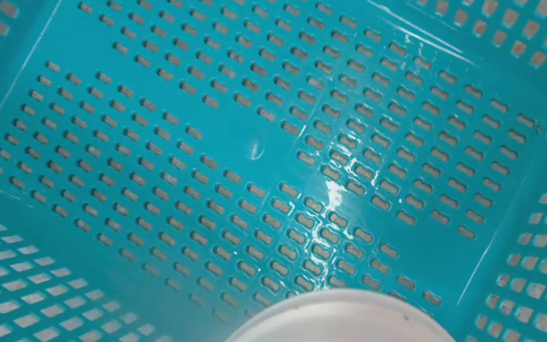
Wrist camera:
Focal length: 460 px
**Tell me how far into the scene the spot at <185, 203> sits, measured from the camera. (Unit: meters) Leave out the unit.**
0.263

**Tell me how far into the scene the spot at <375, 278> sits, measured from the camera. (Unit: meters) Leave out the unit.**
0.233

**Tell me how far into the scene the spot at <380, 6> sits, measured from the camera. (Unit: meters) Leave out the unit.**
0.255

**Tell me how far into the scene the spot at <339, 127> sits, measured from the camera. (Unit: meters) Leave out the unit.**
0.251

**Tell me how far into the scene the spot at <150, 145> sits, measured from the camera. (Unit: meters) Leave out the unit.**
0.276

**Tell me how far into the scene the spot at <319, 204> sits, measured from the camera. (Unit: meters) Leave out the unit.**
0.247

